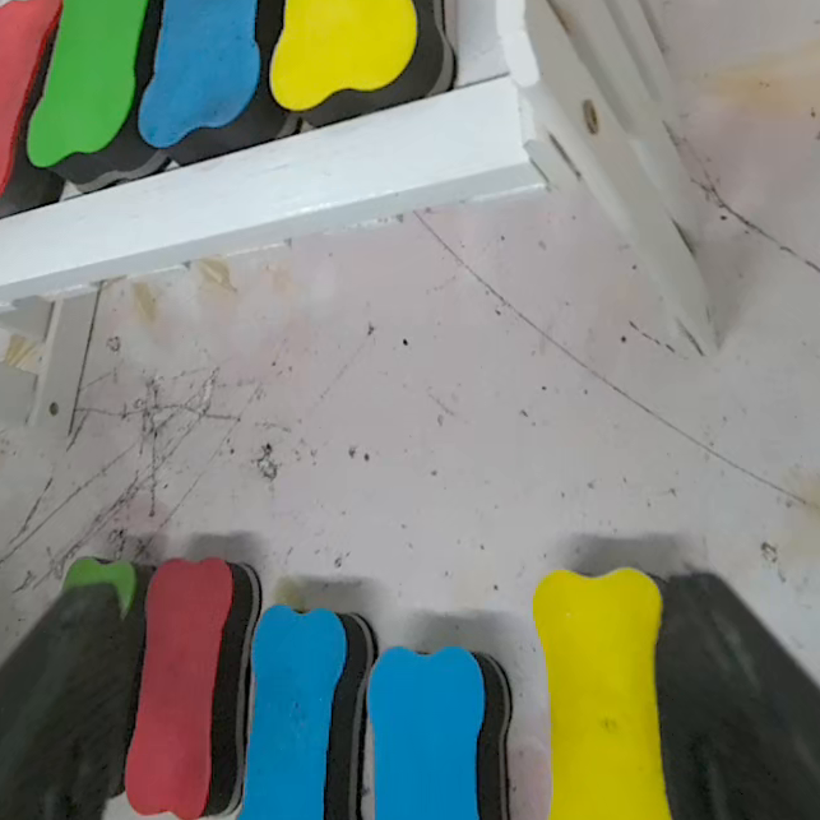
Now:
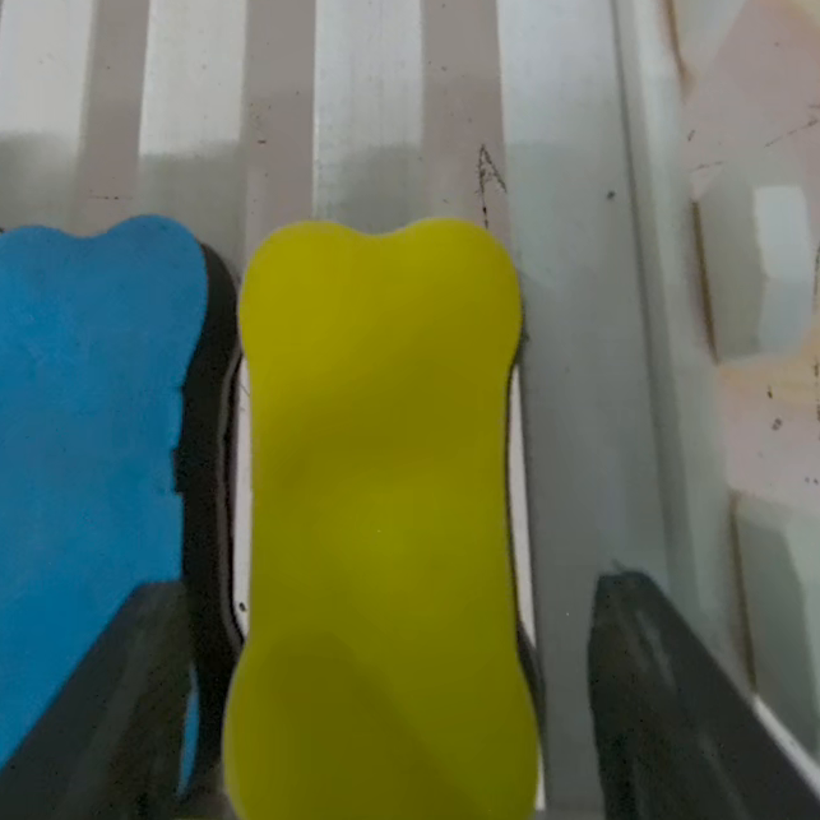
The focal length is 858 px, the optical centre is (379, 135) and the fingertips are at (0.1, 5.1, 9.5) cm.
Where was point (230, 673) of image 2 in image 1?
[275, 45]
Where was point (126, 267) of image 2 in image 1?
out of view
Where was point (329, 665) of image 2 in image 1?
[319, 24]
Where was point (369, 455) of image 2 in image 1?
out of view
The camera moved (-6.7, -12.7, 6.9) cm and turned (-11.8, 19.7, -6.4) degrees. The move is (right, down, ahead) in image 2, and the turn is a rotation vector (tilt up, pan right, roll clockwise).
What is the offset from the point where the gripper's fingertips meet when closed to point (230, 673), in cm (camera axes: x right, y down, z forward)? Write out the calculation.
Match in image 1: (275, 45)
Lens distortion: small
With the camera's turn undone = (275, 45) rotated by (11.8, -19.7, 6.4) degrees = (-41, -194)
Shift in y = -194 − 673 = -867 px
Pixels from centre = -194 − 135 = -329 px
Depth = (focal length × move down − pixels from centre × move ahead) ÷ shift = (858 × (-12.7) − (-329) × 6.9) ÷ (-867) = (-10896.6 − (-2270.1)) ÷ (-867) = -8626.5 ÷ (-867) = 9.9 cm
Right of the camera ≈ -1.7 cm
Down from the camera ≈ 5.8 cm
From the fingertips = (right, down, depth) − fingertips = (-1.7, 5.8, 9.9) − (0.1, 5.1, 9.5) = (-1.8, 0.7, 0.4) cm
Is that point where the fingertips would close? yes
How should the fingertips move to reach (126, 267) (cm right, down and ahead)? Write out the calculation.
Match in image 1: out of view, so can't triangulate
Estimated depth ≈ 12.4 cm
Right of the camera = (x − centre x) × depth ÷ focal length = (126 − 379) × 12.4 ÷ 858 = -3.7 cm
Down from the camera = (y − centre y) × depth ÷ focal length = (267 − 135) × 12.4 ÷ 858 = 1.9 cm
From the fingertips = (right, down, depth) − fingertips = (-3.7, 1.9, 12.4) − (0.1, 5.1, 9.5) = (-3.8, -3.2, 2.9) cm
Is that point where the fingertips would close? no
